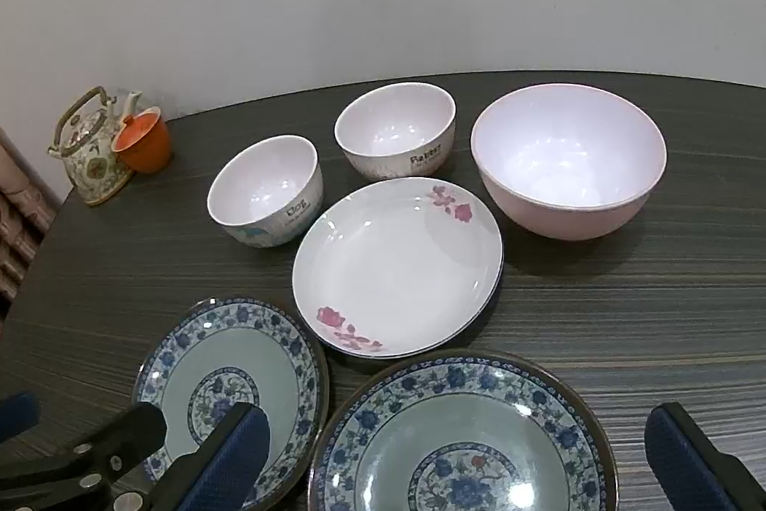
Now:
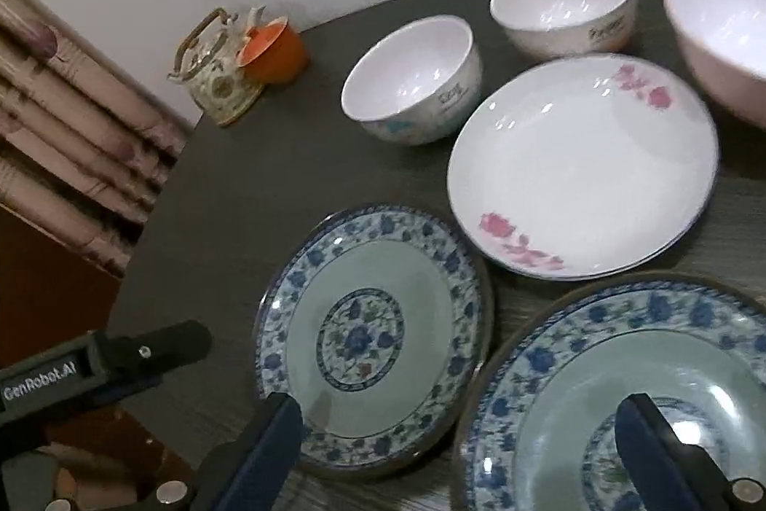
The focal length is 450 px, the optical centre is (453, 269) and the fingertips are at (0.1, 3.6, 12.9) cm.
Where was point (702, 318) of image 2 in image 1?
[489, 382]
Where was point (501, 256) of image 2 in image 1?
[333, 341]
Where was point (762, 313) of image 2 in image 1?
[537, 375]
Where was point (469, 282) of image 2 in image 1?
[309, 362]
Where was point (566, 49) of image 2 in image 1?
[391, 172]
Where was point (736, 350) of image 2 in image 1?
[518, 403]
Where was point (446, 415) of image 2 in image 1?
[298, 465]
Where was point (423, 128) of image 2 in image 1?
[273, 235]
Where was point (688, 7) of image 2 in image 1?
[489, 140]
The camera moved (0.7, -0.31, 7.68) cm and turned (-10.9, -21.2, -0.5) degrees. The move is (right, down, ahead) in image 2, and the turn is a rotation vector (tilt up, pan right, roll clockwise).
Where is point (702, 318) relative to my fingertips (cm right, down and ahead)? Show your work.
Same point in image 1: (489, 382)
Lens distortion: too large to triangulate
Estimated depth ≈ 19.8 cm
Right of the camera ≈ 12.4 cm
Down from the camera ≈ 2.4 cm
Offset = (right, down, depth) - fingertips = (12.4, 2.4, 19.8) - (0.1, 3.6, 12.9) = (12.3, -1.2, 6.9) cm
Between the fingers? no
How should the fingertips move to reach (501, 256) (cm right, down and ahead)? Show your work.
Same point in image 1: (333, 341)
Lens distortion: small
Without the rotation = (333, 341) rotated by (10.9, 21.2, 0.5) degrees = (503, 253)
Disparity in y = 253 - 256 = -3 px, too small to triangulate
Estimated depth ≈ 24.9 cm
Right of the camera = (x - centre x) × depth / focal length = (501 - 453) × 24.9 / 450 = 2.7 cm
Down from the camera = (y - centre y) × depth / focal length = (256 - 269) × 24.9 / 450 = -0.7 cm
Offset = (right, down, depth) - fingertips = (2.7, -0.7, 24.9) - (0.1, 3.6, 12.9) = (2.6, -4.3, 12.0) cm
Between the fingers? no
